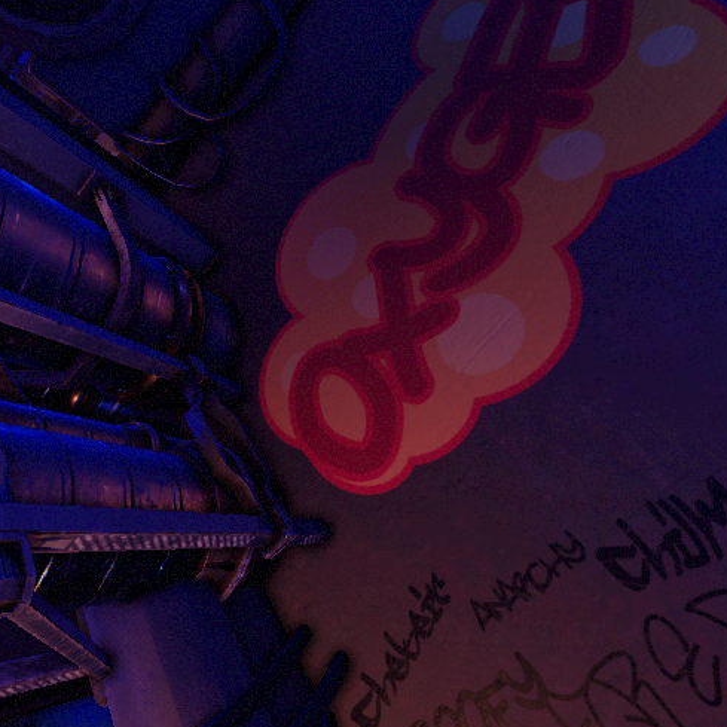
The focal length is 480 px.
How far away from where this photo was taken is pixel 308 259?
6331 mm

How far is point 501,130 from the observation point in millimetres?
5587

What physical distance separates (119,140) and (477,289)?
7364 millimetres

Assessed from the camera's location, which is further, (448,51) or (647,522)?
(448,51)

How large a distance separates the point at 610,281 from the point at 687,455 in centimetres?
164

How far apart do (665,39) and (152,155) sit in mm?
7311

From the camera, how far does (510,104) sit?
18.5 feet

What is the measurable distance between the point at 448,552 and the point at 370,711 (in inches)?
65.9

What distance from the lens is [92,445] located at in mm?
3634

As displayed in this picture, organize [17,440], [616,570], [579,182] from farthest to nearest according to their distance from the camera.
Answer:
[579,182] → [616,570] → [17,440]

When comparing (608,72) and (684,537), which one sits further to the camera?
(608,72)

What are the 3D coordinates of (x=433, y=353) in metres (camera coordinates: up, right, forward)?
(0.09, 0.72, 5.11)

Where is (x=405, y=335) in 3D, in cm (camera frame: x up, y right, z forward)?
(29, 44, 533)

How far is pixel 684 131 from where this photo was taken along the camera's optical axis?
4.69 metres

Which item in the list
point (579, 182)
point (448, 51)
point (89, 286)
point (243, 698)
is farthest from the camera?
point (448, 51)

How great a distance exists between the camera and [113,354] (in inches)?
177

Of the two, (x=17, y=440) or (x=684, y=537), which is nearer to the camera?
(x=17, y=440)

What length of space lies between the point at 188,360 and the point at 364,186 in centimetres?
311

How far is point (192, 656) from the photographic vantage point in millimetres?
3542

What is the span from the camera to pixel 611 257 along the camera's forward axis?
182 inches

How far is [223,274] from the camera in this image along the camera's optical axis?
702 centimetres

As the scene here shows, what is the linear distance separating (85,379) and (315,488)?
2.91 meters

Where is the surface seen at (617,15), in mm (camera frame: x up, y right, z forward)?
(3507, 2563, 5377)
